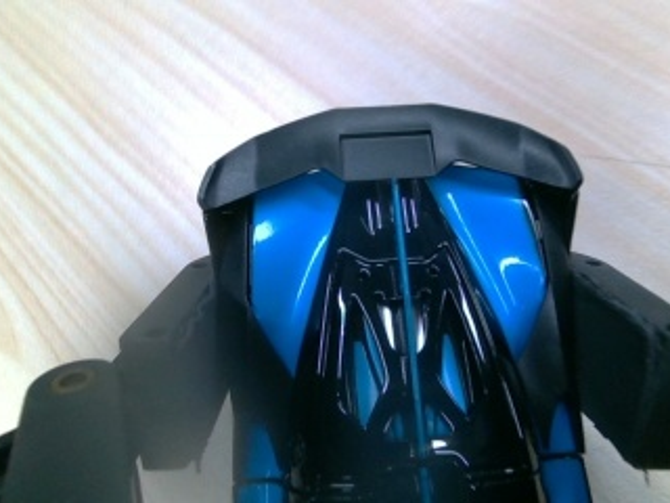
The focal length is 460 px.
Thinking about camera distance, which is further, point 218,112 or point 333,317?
point 218,112

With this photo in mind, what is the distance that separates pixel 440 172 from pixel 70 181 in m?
0.119

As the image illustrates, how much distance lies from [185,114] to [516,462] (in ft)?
0.425

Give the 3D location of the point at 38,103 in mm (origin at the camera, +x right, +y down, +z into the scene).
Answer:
(-97, -49, 152)

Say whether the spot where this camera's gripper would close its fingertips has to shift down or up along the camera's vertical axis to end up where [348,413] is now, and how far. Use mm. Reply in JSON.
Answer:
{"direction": "down", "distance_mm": 19}

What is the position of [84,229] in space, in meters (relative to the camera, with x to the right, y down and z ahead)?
(-0.073, -0.006, 0.136)

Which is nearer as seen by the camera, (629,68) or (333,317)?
(333,317)

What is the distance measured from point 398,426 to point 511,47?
12.0 cm

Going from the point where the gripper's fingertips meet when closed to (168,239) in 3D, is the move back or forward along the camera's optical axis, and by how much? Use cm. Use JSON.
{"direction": "forward", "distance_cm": 1.9}

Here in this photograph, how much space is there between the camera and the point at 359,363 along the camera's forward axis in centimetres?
7.3

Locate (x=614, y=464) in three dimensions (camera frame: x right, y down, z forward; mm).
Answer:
(64, 48, 101)

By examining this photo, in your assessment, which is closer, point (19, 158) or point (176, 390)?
point (176, 390)

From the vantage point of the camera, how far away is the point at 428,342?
7.2 cm

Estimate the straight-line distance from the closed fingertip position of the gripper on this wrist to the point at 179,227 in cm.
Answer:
6.2

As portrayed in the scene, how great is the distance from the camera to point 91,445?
0.051 meters

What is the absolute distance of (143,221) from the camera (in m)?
0.134

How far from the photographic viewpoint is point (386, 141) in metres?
0.075

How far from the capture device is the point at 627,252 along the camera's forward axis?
0.114 meters

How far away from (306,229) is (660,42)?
129mm

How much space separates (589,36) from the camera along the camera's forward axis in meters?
0.134

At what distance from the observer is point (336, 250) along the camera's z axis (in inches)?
2.95

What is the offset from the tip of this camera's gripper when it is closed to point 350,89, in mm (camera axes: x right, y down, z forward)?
(-7, -56, 27)

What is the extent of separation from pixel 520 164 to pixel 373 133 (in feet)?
0.081

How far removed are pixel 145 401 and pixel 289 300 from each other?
26mm

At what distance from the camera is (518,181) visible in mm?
75
